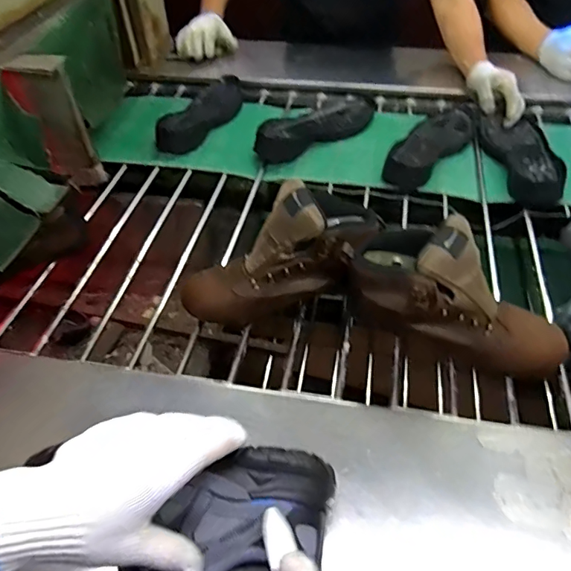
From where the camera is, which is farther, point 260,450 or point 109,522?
point 260,450

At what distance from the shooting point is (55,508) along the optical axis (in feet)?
1.07

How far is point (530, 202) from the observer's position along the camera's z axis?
2.729 feet

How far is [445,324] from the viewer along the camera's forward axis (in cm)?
56.9

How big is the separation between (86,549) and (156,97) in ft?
3.37

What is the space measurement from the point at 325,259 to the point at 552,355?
30.3 cm

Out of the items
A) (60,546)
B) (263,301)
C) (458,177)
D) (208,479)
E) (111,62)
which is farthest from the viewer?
(111,62)

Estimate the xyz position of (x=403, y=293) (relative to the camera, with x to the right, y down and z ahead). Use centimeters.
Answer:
(14.0, 1.0, 55.8)

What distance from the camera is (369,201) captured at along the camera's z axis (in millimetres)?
872

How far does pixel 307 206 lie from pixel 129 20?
79.6cm

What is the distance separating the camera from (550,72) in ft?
3.59

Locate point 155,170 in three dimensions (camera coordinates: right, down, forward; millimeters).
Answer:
(-254, -226, 920)

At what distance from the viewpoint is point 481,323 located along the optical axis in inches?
22.20

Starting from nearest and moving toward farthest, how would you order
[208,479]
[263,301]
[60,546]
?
[60,546], [208,479], [263,301]

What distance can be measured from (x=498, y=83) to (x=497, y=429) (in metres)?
0.74

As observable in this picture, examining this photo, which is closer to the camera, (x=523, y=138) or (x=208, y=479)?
(x=208, y=479)

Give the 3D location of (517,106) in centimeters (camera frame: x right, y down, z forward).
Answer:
(46.3, -35.6, 93.2)

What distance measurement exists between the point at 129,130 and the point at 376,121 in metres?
0.54

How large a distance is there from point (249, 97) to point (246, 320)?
65.8cm

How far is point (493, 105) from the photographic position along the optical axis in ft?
3.19

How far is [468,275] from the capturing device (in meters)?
0.54

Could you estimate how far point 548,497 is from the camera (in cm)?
47.6

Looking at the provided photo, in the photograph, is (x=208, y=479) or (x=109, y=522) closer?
(x=109, y=522)
